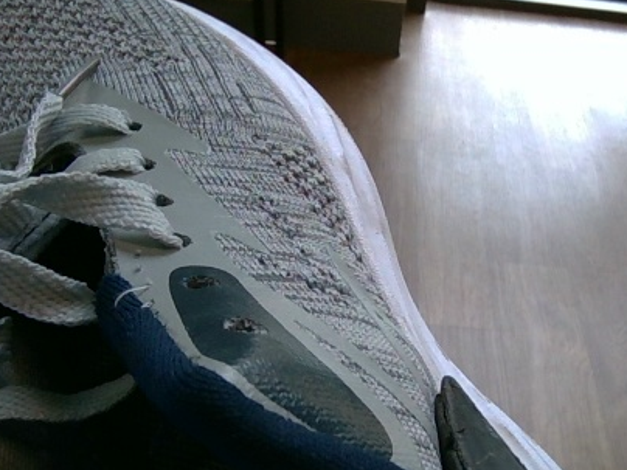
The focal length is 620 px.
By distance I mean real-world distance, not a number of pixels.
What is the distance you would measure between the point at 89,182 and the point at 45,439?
0.042 meters

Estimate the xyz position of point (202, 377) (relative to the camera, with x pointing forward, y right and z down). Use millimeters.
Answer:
(69, -12, 16)

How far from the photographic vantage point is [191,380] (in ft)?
0.225

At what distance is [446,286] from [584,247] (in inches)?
9.49

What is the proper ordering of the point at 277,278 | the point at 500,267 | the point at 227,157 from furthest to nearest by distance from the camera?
the point at 500,267
the point at 227,157
the point at 277,278

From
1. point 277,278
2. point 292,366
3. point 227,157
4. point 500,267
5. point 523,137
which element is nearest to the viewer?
point 292,366

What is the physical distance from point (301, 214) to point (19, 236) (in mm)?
48

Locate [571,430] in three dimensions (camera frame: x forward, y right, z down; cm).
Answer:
(64.6, 28.3, 21.5)

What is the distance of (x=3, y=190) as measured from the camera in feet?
0.335

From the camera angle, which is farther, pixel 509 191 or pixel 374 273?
pixel 509 191

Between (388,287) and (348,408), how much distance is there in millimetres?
44

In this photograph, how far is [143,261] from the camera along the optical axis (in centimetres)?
9.0

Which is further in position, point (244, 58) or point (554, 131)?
point (554, 131)

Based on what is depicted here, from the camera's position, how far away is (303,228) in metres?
0.114

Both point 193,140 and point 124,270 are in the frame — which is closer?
point 124,270

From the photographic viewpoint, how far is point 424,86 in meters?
1.229

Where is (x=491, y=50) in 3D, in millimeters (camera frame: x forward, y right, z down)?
(1390, 405, -421)

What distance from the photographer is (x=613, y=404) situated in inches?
26.53

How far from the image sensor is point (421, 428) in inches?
2.94

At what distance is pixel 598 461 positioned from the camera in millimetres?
621

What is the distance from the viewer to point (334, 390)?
0.075 m

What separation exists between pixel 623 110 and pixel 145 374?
1341mm

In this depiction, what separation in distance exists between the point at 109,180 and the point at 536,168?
101.9cm
